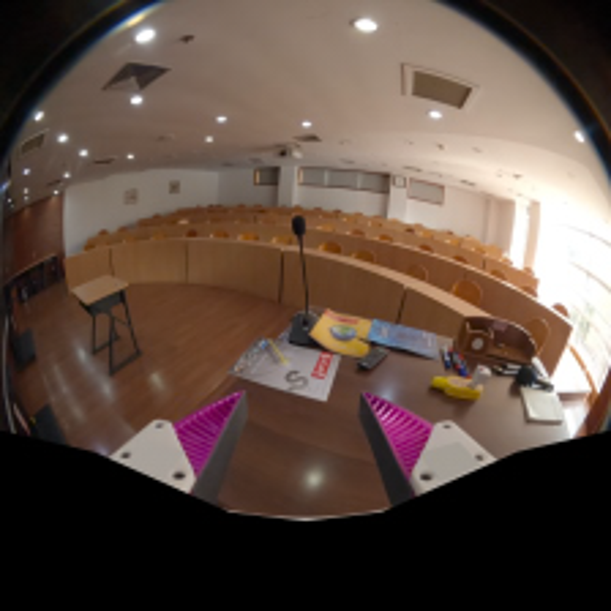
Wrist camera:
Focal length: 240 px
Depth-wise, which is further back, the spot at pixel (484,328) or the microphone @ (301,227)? spot at pixel (484,328)
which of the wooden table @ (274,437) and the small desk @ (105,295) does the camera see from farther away small desk
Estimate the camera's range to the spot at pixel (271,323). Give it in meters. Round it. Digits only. 2.8
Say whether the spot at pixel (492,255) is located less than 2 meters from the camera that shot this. nope
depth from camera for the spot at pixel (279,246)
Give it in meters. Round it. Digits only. 3.1
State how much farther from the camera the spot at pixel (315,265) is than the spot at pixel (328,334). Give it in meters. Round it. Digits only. 2.0
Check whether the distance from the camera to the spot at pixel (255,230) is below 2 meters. nope
